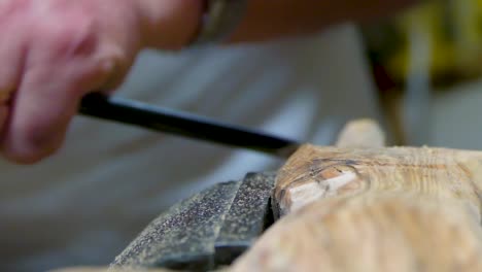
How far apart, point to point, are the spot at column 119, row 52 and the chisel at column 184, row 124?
6.1 centimeters
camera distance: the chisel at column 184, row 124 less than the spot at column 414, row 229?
No
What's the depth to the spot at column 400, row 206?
About 40.0 centimeters.
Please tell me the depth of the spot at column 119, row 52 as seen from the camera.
The spot at column 119, row 52 sits about 65.3 centimeters away.
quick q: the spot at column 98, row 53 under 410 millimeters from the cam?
No
